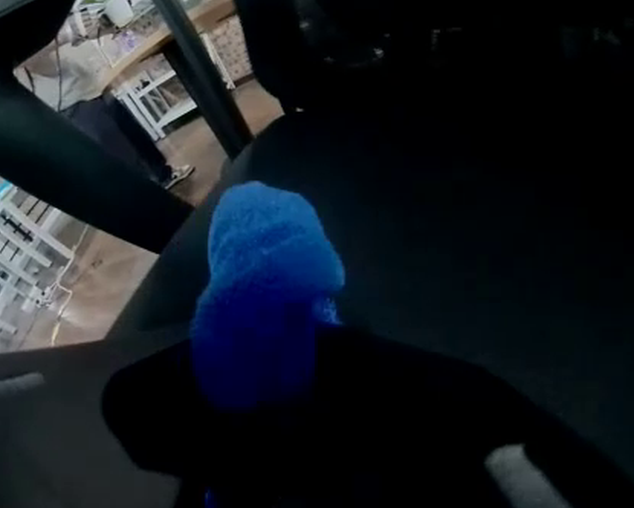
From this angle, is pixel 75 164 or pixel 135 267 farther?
pixel 135 267

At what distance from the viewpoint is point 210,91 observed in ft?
1.201

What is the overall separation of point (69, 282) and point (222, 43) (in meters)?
2.594

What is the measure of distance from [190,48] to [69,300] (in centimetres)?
160.1

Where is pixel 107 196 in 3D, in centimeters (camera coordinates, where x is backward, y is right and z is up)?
(-11.6, -14.5, 3.4)

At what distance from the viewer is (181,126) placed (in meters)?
1.857

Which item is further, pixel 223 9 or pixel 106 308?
pixel 106 308

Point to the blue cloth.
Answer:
(265,280)

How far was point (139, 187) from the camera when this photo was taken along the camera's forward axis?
0.138 metres

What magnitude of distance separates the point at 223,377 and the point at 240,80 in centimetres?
275.1

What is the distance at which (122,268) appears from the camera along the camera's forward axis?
0.954 meters

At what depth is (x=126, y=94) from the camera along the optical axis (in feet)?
4.883

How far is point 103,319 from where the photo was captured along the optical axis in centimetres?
80.3

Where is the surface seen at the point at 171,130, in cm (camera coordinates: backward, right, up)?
(-188.8, -152.3, 128.8)

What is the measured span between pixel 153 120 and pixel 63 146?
268.9 cm

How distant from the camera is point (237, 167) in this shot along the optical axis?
0.187 metres

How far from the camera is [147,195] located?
0.146 m
